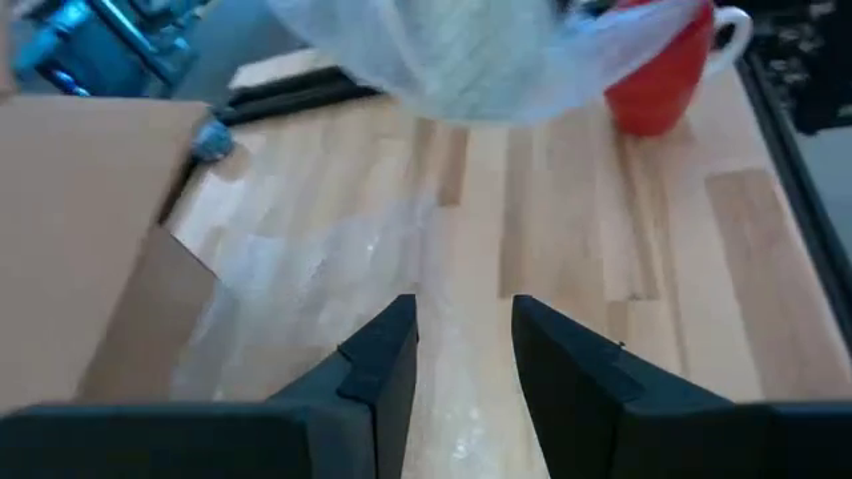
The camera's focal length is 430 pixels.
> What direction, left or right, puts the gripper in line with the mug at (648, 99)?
Going by the photo, right.
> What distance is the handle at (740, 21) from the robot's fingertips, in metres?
Distance is 0.393 metres.
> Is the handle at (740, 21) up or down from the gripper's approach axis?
You'd move up.
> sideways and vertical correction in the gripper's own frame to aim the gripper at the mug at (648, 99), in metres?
Go 0.180 metres right and 0.047 metres up.
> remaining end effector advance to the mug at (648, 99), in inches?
About 11.7 inches along the axis.
